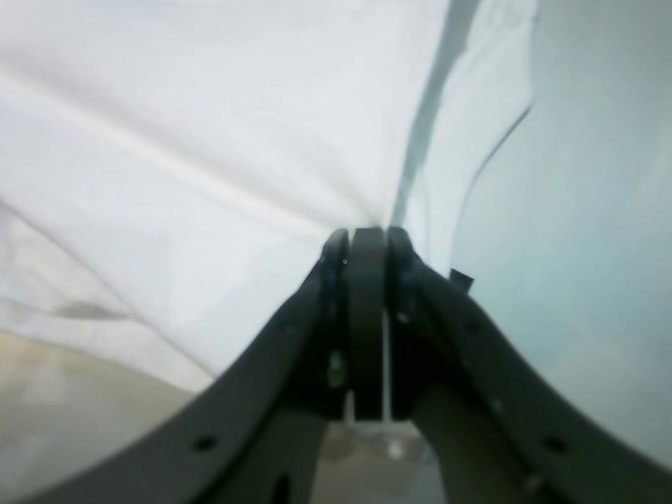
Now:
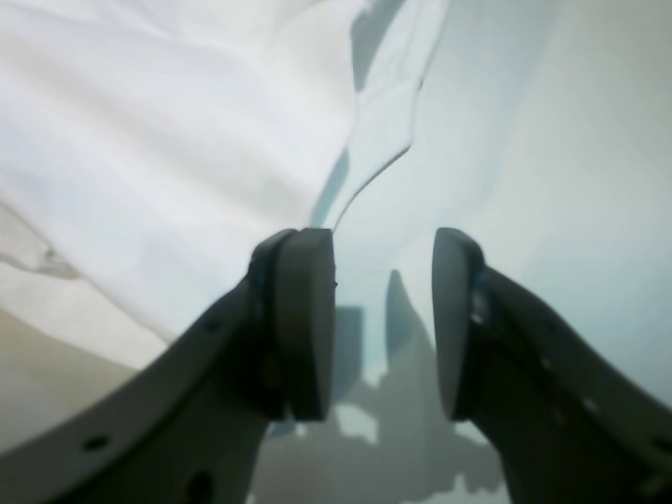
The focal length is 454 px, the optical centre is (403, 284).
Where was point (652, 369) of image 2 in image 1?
[670, 280]
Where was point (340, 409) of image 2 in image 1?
hidden
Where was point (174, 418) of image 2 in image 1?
on the gripper
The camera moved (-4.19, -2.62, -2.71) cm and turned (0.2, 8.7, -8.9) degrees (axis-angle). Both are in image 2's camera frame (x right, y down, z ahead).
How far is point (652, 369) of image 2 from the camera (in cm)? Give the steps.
Same point in image 1: (670, 280)
Lens distortion: small
Without the rotation = (670, 280) rotated by (-0.2, -8.7, 8.9) degrees = (582, 315)
Shift in x = 582 - 652 = -70 px
Pixels from centre = 582 - 403 = 179 px
Depth = (focal length × move right - pixels from centre × move ahead) / shift = (454 × (-4.19) - 179 × (-2.71)) / (-70) = (-1902.26 - (-485.09)) / (-70) = -1417.17 / (-70) = 20.2 cm
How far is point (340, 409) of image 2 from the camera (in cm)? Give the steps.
Same point in image 1: hidden, so can't triangulate
Depth ≈ 19.1 cm
